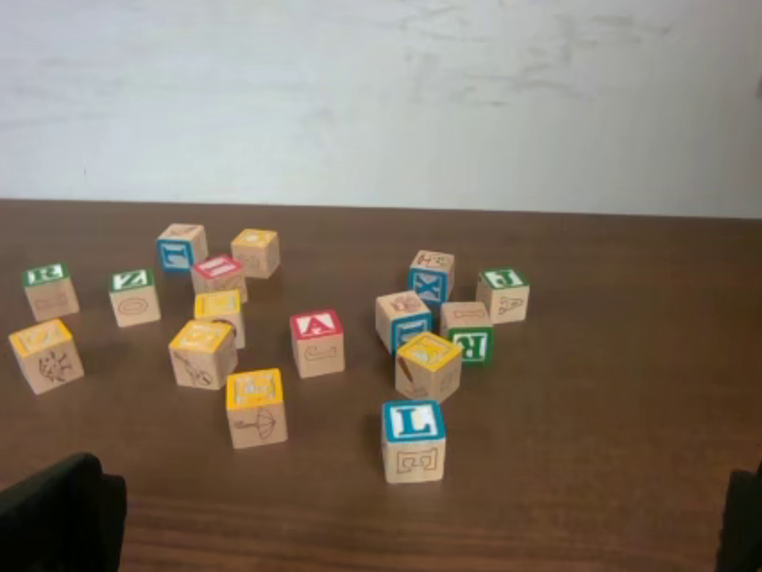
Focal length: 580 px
Q1. Taking horizontal pixel position as a number rising toward the right, does the pale-wood cube @ [204, 356] score lower than the small cube @ [42, 344]?
A1. no

Q2. To drag the pale-wood cube @ [204, 356] away from the small cube @ [42, 344], should I pull it leftward in the picture?
A2. no

